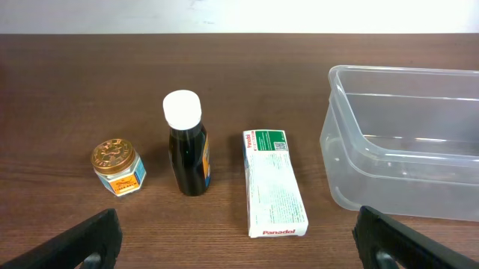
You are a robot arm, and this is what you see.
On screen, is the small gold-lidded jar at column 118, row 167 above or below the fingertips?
above
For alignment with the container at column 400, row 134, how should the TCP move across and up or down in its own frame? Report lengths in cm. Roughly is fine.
right by 21cm, down by 7cm
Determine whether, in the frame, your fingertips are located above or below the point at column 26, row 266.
above
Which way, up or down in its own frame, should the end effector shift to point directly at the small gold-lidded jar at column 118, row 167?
down
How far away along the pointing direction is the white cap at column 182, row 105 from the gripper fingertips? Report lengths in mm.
115mm
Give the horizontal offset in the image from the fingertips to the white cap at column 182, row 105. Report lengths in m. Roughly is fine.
left by 0.05m
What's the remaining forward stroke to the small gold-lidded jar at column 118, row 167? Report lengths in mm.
121mm
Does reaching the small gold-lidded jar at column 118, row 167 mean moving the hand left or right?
left
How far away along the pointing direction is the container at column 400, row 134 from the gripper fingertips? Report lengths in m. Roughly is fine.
0.22m
